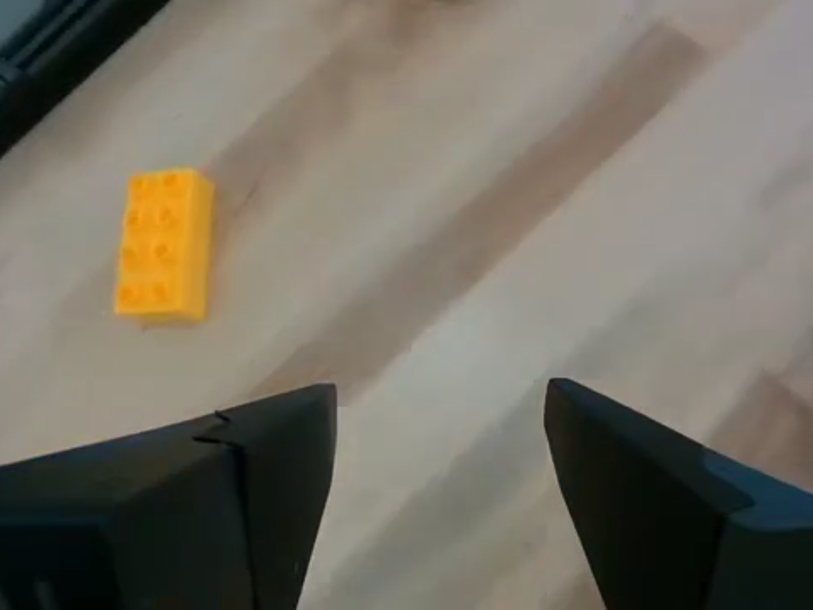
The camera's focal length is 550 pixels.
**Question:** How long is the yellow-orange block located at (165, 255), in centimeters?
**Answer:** 6.8 cm

